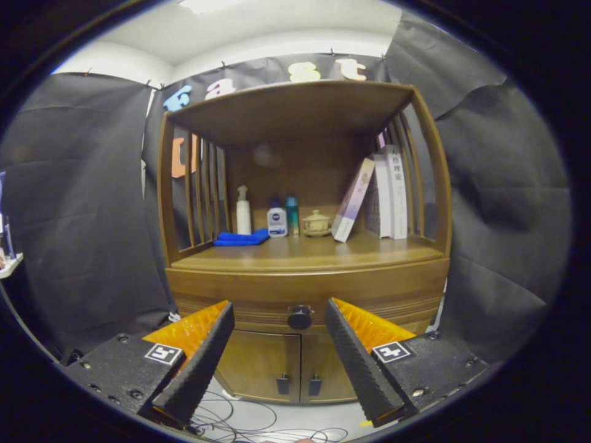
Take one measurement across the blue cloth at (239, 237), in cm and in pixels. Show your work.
Actual size ≈ 15.5 cm
Edges: (215, 240), (268, 235)
Size in pixels = sqrt((268 - 215)^2 + (240 - 235)^2) = 53 px
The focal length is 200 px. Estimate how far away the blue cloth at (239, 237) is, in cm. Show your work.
Distance = focal length * actual size / size in pixels = 200 * 15.5 / 53 = 58.5 cm
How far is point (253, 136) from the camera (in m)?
0.570
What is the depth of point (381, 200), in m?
0.443
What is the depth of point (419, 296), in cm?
26.1
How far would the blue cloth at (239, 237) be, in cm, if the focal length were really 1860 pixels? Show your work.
Distance = focal length * actual size / size in pixels = 1860 * 15.5 / 53 = 544.0 cm
